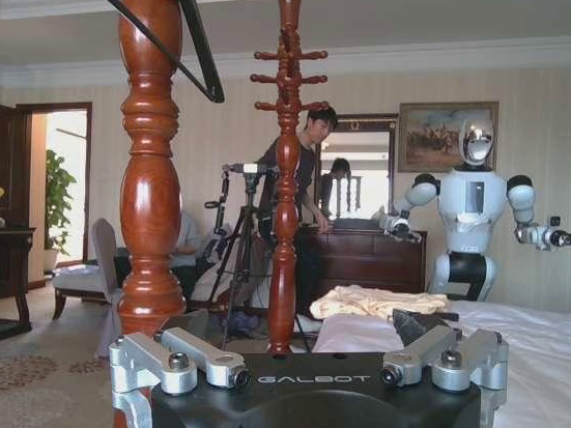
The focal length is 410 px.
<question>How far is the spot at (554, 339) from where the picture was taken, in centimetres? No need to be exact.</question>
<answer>It's roughly 122 centimetres from the lens.</answer>
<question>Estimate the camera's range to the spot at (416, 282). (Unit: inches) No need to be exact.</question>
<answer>It's roughly 126 inches from the lens.</answer>
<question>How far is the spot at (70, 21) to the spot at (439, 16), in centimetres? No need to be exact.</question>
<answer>Close to 293 centimetres.</answer>
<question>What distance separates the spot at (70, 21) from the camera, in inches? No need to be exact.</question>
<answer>It's roughly 131 inches from the lens.</answer>
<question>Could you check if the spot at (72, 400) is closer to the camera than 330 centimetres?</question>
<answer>Yes</answer>
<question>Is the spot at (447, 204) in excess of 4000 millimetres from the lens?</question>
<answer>No</answer>
